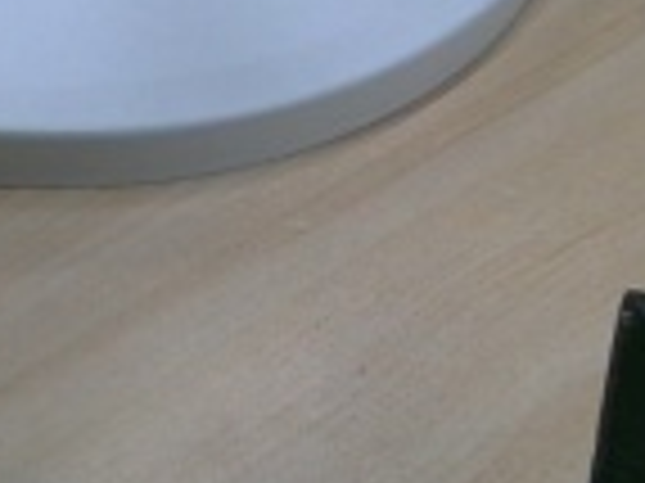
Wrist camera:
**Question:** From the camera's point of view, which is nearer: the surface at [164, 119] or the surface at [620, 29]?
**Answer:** surface at [164, 119]

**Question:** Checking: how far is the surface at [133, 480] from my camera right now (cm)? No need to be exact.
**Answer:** 13

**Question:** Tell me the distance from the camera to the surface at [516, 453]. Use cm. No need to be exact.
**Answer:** 14

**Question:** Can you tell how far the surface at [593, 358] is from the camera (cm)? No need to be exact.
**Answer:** 16

